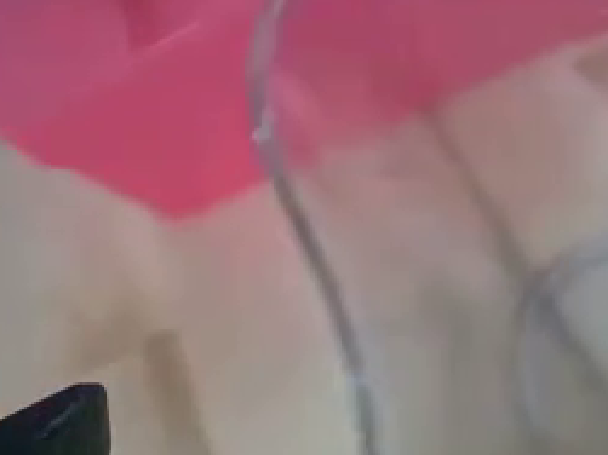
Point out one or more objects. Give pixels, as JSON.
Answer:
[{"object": "clear end wall", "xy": [350, 340]}]

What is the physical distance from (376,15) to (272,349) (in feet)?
0.288

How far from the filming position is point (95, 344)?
0.235m

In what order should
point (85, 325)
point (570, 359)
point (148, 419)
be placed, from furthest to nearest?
point (85, 325)
point (148, 419)
point (570, 359)

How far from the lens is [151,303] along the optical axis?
0.233m

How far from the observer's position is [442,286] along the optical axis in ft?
0.640

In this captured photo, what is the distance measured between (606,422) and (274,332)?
0.286 ft

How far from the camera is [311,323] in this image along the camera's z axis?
0.207 meters

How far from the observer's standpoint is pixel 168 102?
196mm

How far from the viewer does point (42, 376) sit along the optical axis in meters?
0.238

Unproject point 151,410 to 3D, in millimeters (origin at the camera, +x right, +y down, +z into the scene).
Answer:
(-42, 50, 216)

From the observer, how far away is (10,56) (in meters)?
0.214

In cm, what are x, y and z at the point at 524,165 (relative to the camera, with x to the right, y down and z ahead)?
(5.6, -1.6, 20.0)

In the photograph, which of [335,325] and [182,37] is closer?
[182,37]

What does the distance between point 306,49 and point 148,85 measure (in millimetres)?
38

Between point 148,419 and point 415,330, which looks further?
point 148,419

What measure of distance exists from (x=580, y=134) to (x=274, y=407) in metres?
0.104

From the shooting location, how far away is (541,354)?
0.580ft
